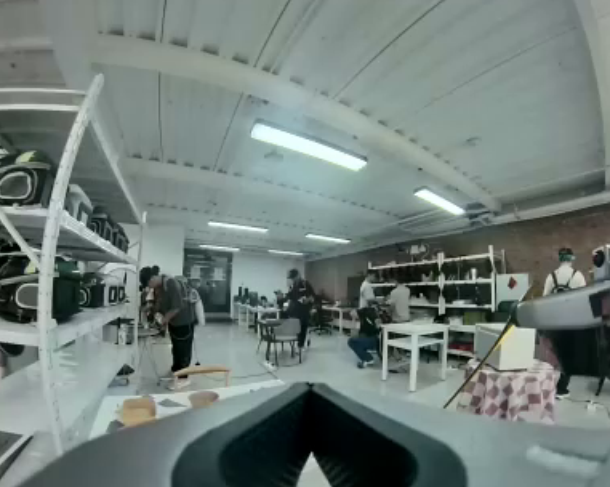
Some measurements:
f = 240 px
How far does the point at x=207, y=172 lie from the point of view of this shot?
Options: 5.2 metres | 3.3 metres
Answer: 3.3 metres
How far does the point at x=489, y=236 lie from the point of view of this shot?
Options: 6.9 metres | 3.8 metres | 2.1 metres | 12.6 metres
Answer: 3.8 metres
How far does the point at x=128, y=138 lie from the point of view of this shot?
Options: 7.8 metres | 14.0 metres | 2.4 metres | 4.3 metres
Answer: 2.4 metres
